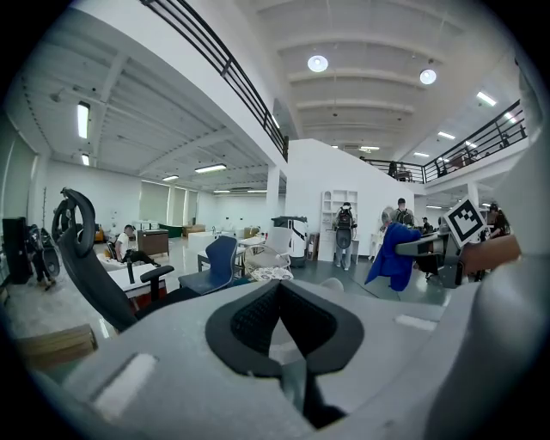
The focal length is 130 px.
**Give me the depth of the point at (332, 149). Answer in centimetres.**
About 356.1 centimetres

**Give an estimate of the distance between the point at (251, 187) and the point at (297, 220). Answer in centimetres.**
About 377.6 centimetres

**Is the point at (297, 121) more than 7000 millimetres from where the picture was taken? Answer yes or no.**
No

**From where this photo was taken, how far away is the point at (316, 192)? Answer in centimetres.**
About 359.0 centimetres

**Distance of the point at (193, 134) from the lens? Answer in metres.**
About 2.034 metres

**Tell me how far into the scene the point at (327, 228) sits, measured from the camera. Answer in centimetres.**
About 333.1 centimetres

